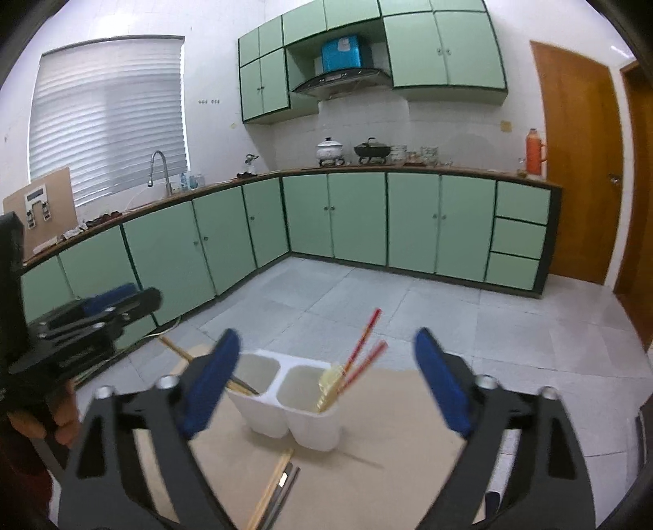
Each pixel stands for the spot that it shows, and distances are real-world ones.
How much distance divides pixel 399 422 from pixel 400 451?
52mm

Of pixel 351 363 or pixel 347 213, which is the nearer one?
pixel 351 363

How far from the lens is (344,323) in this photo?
1.359m

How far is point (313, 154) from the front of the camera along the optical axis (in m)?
2.347

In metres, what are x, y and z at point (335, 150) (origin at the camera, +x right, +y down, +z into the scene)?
(0.066, -0.964, 1.906)

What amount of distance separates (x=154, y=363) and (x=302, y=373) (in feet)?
4.210

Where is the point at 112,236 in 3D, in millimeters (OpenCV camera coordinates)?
(-1162, -166, 975)

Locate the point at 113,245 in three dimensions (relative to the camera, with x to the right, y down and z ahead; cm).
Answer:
(-116.2, -11.8, 98.7)

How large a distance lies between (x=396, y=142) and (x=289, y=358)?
2.062m

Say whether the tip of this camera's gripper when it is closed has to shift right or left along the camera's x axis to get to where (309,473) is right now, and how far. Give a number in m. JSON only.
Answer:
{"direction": "left", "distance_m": 0.025}

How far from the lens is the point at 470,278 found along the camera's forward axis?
150.0 centimetres

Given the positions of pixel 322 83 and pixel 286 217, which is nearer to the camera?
pixel 322 83

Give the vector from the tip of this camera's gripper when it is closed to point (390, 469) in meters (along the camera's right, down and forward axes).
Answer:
(0.083, 0.231, 0.115)

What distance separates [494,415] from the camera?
0.062m

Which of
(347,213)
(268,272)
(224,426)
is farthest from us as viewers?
(268,272)

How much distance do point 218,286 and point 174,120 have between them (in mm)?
1455

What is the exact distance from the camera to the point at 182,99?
151.5 centimetres

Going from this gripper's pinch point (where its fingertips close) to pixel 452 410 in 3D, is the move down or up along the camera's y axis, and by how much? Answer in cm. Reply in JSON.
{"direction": "down", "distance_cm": 2.1}

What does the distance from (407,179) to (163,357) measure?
6.011 ft

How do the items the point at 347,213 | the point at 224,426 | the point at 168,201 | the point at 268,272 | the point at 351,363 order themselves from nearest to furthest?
the point at 351,363 → the point at 224,426 → the point at 168,201 → the point at 347,213 → the point at 268,272

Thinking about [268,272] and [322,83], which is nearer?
[322,83]

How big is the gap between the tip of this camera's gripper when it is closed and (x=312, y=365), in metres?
0.188

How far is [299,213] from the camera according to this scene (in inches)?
81.44

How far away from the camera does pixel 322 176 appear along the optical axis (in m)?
1.809

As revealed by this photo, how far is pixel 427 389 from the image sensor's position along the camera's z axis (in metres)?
0.362

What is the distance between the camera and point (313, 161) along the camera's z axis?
2385mm

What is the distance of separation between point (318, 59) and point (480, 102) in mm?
1557
